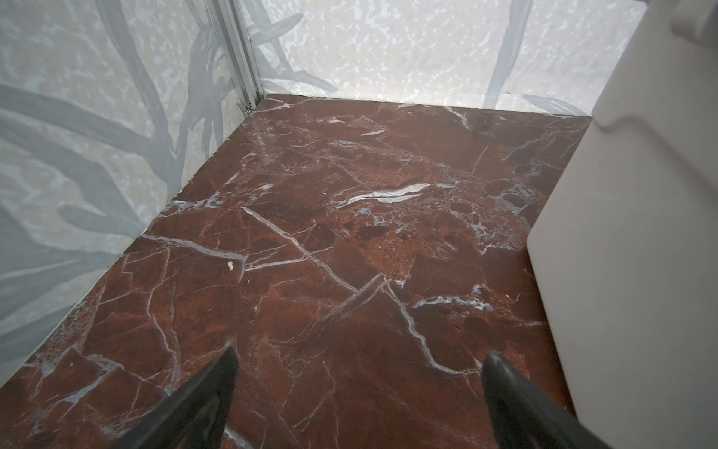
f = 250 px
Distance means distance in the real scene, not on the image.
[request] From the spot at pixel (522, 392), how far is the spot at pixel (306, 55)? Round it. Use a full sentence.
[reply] Measured point to point, the spot at pixel (522, 392) and the spot at pixel (306, 55) are 45 cm apart.
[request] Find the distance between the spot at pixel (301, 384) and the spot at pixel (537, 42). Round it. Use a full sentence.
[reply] The distance separating the spot at pixel (301, 384) and the spot at pixel (537, 42) is roughly 45 cm.
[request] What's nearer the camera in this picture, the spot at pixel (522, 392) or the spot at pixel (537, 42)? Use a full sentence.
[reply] Of the spot at pixel (537, 42) and the spot at pixel (522, 392), the one nearer the lens is the spot at pixel (522, 392).
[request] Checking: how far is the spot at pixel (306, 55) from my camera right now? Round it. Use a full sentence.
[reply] From the lens, the spot at pixel (306, 55) is about 39 cm away.
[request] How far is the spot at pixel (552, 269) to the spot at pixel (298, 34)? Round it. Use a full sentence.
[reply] The direct distance between the spot at pixel (552, 269) and the spot at pixel (298, 34) works out to 42 cm.
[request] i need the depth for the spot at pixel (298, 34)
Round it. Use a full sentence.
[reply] The z-distance from the camera to the spot at pixel (298, 34) is 38 cm.
